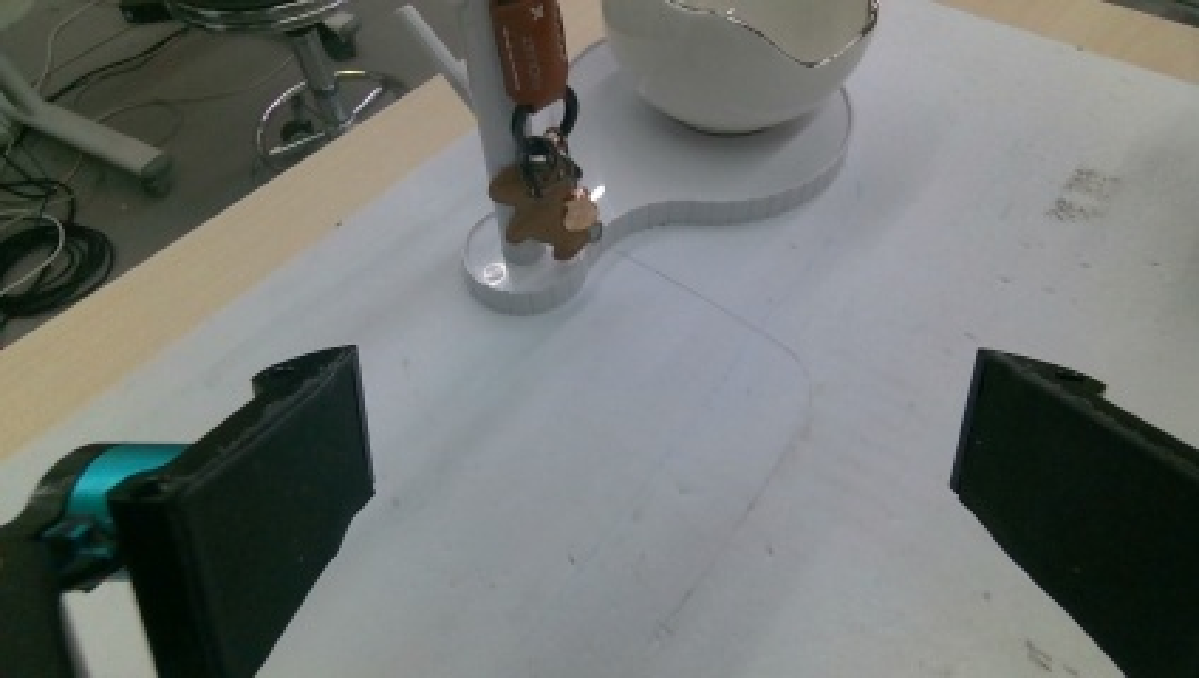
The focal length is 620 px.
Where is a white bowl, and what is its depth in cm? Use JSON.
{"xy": [733, 63], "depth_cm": 26.8}
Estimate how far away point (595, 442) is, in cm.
24.4
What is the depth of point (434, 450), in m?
0.243
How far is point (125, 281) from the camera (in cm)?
31.9
